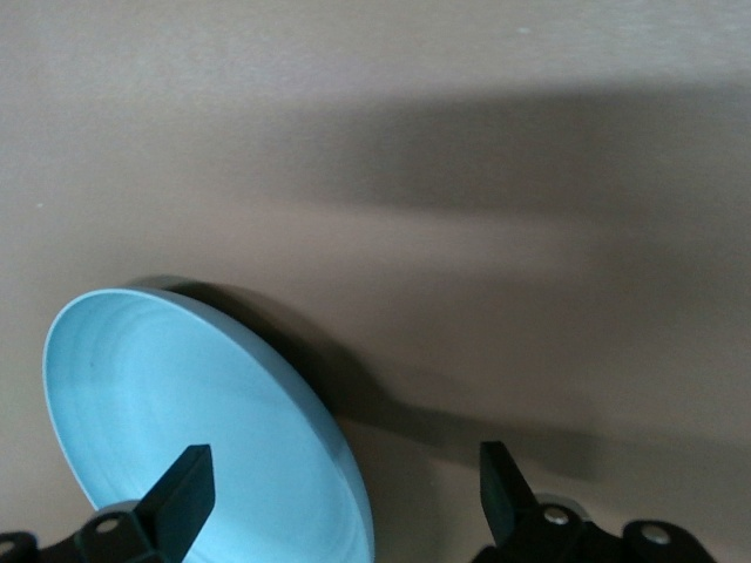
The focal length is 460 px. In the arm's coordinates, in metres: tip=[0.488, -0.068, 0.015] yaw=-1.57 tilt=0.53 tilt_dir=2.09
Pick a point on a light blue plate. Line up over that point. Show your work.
Light blue plate: pixel (153, 374)
Spot straight below the gripper: (381, 406)
Offset right in the image ≈ -0.133 m
Offset up in the image ≈ -0.017 m, after correcting for the viewing angle (in raw pixels, the point is above the landing spot)
Image right, in the arm's axes = (cos(yaw), sin(yaw)) = (cos(-1.57), sin(-1.57)) = (0.001, -1.000)
Image up, in the arm's axes = (-sin(yaw), cos(yaw)) = (1.000, 0.001)
Move = offset right * image right + offset up * image up = -0.133 * (0.001, -1.000) + (-0.017) * (1.000, 0.001) = (-0.017, 0.133) m
Goal = tip + move = (0.488, -0.068) + (-0.017, 0.133) = (0.471, 0.065) m
Distance to move = sqrt((-0.017)^2 + 0.133^2) = 0.134 m
Lined up before moving (within 0.02 m)? 0.134 >= 0.02, so no
